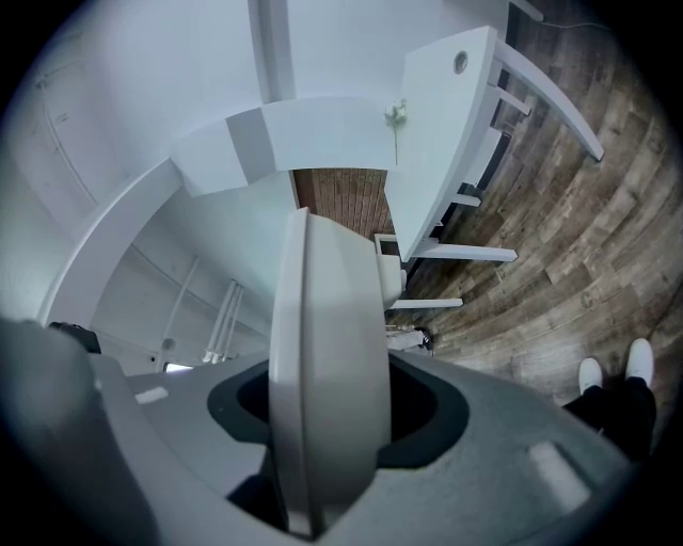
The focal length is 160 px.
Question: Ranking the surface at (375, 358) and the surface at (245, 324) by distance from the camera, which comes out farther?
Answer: Checking the surface at (375, 358) against the surface at (245, 324), the farther from the camera turns out to be the surface at (245, 324).

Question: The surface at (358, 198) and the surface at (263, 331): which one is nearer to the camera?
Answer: The surface at (358, 198) and the surface at (263, 331) differ in depth, and the closer of them is the surface at (358, 198).

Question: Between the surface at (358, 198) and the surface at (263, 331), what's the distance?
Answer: The Euclidean distance from the surface at (358, 198) to the surface at (263, 331) measures 376.2 centimetres.

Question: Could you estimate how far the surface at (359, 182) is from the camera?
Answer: Looking through the camera, the surface at (359, 182) is about 109.1 centimetres away.

